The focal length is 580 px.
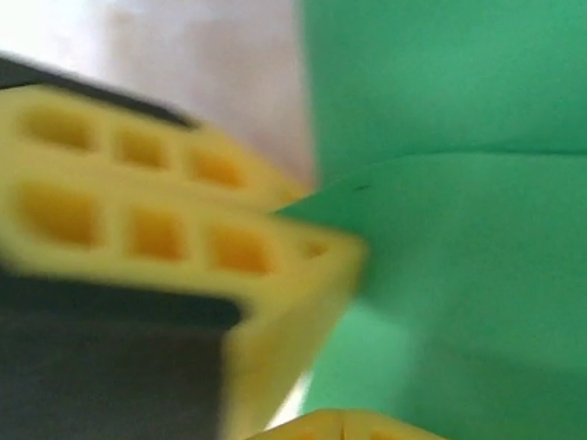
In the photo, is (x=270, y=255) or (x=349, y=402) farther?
(x=349, y=402)

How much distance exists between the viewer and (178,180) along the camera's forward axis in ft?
0.278

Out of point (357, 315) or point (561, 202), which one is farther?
point (357, 315)

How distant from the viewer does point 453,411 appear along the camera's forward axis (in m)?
0.094

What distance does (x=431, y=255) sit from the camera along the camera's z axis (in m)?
0.092

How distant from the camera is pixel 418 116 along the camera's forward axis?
89mm

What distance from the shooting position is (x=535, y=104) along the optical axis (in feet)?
0.249

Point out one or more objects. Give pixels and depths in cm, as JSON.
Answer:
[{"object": "paper", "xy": [561, 301], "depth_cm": 7.9}]

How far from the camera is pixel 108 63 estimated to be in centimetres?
15.3

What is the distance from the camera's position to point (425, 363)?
9.7 cm

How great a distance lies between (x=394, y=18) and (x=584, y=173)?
38 millimetres

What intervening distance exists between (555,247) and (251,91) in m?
0.066

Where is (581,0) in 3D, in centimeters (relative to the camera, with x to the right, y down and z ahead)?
(3.7, -2.8, 7.0)

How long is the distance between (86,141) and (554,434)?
0.264 feet

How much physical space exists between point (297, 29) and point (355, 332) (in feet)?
0.186

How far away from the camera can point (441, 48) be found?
0.085m

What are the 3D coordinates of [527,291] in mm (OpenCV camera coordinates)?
(35, 11, 82)
